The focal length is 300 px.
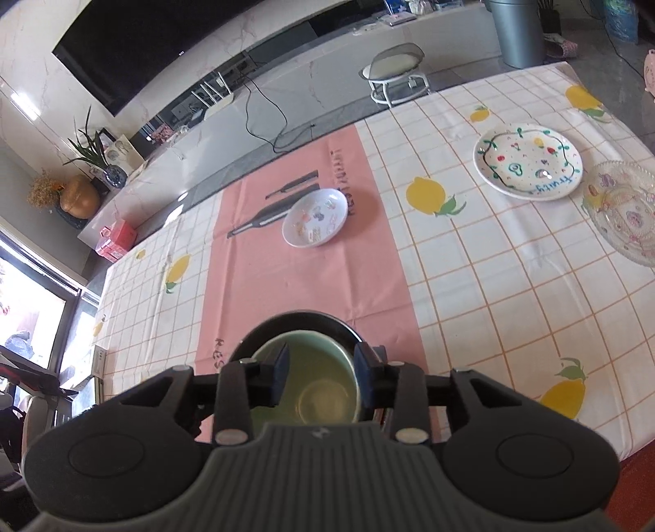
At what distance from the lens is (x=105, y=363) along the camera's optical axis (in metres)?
0.513

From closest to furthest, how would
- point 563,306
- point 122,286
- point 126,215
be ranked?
1. point 563,306
2. point 122,286
3. point 126,215

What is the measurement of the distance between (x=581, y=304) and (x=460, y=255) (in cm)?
13.5

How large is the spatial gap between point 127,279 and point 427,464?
0.760 metres

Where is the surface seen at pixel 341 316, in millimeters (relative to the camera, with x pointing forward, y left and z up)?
(318, -20, -42)

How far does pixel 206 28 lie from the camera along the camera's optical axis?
1044 millimetres

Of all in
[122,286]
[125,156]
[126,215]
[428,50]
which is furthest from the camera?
[126,215]

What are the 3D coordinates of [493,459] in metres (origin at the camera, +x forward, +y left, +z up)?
(0.045, -0.033, -0.036)

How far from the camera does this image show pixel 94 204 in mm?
1778

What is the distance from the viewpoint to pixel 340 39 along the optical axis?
118.7cm

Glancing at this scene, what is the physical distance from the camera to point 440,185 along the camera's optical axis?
0.343 meters

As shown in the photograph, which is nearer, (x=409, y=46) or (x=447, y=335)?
(x=447, y=335)

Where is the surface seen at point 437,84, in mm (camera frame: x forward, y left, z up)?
(1120, -516, 862)

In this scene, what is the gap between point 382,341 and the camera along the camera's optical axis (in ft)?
0.927

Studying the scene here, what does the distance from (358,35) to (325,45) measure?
0.189 m

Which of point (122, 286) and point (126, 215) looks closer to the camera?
point (122, 286)

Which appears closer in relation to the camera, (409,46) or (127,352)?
(127,352)

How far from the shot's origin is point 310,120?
1.412 meters

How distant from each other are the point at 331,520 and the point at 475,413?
0.043 metres

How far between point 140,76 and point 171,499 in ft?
6.107

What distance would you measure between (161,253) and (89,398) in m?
0.352

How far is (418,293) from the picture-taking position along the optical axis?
290mm

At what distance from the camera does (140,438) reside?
0.049 meters
